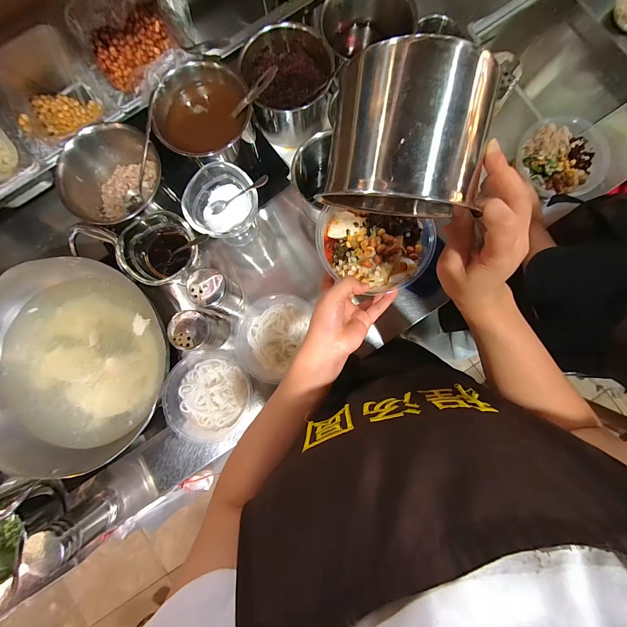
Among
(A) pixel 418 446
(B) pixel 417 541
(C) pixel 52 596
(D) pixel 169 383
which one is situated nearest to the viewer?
(B) pixel 417 541

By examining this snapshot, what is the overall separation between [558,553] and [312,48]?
0.685m

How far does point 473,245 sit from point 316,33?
0.477 meters

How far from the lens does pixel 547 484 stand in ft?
0.589

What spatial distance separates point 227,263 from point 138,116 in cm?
28.6

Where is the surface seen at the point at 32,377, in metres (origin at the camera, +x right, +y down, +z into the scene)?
(-0.528, 0.121, 0.558)

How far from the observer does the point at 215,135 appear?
52.6 cm

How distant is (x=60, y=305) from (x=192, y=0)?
2.501ft

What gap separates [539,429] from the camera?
0.727 ft

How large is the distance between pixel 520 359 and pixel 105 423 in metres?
0.655

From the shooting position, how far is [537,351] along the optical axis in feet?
0.993

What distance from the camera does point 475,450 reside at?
0.202m

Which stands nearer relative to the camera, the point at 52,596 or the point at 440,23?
the point at 440,23

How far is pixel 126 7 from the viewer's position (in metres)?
0.477

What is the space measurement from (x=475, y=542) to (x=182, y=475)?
51.9 centimetres

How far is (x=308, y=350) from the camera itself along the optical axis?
0.324 meters

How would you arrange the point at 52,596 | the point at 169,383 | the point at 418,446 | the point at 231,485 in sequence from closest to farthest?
the point at 418,446 < the point at 231,485 < the point at 169,383 < the point at 52,596

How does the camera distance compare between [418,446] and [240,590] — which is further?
[418,446]

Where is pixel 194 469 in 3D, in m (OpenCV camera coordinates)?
(-0.214, 0.282, 0.536)

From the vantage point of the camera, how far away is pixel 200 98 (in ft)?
1.581

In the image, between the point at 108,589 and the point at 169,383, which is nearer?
the point at 169,383

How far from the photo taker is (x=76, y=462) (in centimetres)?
51.6

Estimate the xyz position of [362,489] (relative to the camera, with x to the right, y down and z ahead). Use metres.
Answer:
(0.032, 0.116, 0.196)
